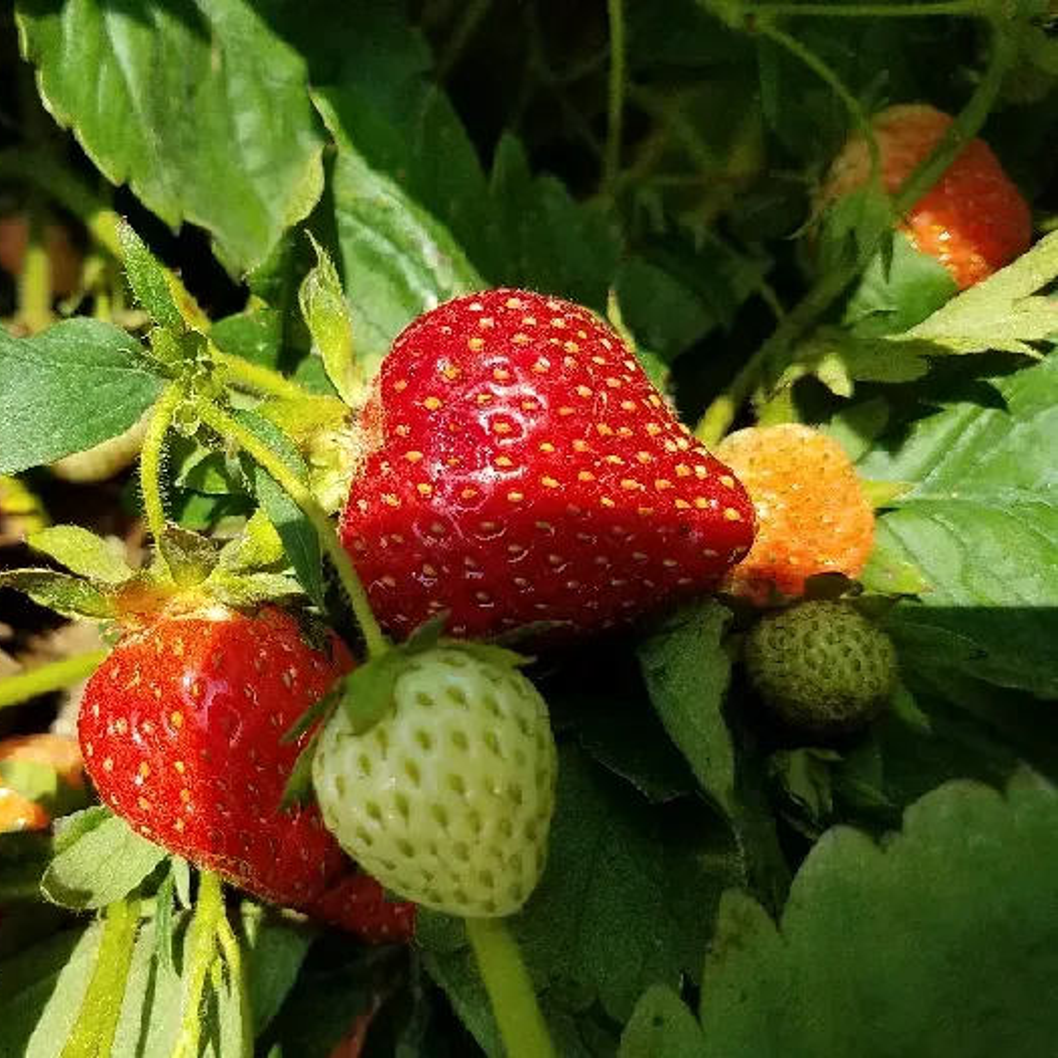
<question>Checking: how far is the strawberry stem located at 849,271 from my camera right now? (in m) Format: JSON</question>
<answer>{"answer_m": 0.24}</answer>
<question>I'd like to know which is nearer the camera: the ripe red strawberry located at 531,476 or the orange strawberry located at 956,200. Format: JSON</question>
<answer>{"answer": "ripe red strawberry"}</answer>
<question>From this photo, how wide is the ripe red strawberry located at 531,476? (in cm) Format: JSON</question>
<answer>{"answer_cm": 3}</answer>
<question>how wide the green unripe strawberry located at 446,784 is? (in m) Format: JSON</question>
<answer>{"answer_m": 0.02}</answer>
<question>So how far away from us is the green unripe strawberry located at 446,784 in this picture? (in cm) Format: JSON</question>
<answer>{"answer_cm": 18}</answer>
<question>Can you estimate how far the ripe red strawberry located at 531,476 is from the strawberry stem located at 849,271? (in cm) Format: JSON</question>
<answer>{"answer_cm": 5}</answer>
